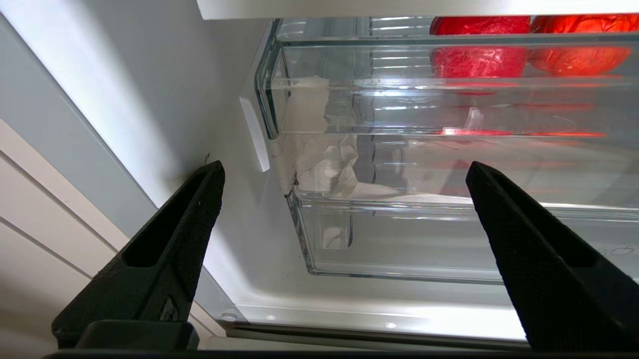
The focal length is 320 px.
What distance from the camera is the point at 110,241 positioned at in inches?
8.16

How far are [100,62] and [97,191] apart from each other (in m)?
0.05

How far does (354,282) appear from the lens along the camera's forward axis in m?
0.21

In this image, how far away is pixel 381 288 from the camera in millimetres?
211

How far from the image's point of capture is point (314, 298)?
0.689 ft

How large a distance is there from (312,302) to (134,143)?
15.0cm

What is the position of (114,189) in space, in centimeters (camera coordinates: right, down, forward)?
(-7.4, 0.5, 11.6)

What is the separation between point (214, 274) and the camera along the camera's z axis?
193 millimetres

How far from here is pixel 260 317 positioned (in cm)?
23.0

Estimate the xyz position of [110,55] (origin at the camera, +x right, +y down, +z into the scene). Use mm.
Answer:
(-60, -35, 92)

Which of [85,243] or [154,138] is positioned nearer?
[154,138]

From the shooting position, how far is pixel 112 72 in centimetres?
9.5

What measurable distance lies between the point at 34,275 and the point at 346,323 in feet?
0.83

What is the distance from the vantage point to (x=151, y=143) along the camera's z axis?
114mm

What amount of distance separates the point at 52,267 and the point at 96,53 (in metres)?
0.23

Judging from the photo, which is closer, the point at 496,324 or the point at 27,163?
the point at 27,163

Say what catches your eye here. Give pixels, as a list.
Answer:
- clear fridge drawer (400,240)
